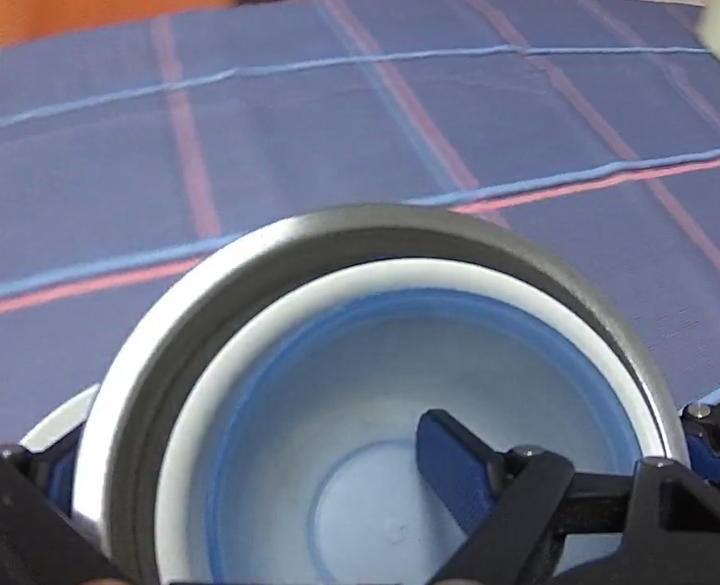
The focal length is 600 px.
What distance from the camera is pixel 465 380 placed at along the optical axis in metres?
0.151

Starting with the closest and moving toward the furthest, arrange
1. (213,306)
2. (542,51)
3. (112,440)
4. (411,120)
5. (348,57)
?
1. (112,440)
2. (213,306)
3. (411,120)
4. (348,57)
5. (542,51)

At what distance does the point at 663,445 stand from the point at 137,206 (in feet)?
0.942

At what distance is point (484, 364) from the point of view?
14.8 centimetres

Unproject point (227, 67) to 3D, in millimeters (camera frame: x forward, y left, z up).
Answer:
(412, 95, 166)

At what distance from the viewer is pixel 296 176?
0.347 metres

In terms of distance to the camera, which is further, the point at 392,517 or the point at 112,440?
the point at 392,517

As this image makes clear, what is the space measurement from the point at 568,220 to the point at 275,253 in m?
0.267

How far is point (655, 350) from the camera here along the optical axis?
299 millimetres

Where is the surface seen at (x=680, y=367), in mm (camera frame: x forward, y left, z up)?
(293, -177, -41)

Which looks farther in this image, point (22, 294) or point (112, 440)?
point (22, 294)

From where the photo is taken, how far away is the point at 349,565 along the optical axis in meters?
0.138

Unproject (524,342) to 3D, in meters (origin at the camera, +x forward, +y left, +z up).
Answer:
(0.144, -0.041, -0.012)

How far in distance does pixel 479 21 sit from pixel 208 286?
47.9 cm

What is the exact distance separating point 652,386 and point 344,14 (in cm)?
44.8

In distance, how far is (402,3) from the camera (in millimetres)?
513

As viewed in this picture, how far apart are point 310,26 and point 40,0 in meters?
0.529

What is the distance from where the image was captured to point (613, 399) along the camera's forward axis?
0.434 feet

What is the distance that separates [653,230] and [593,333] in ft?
0.865

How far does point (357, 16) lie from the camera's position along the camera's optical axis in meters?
0.486

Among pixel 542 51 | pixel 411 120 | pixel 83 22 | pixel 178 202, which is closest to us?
pixel 178 202

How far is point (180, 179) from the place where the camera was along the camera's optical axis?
334mm

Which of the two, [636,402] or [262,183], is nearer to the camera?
[636,402]
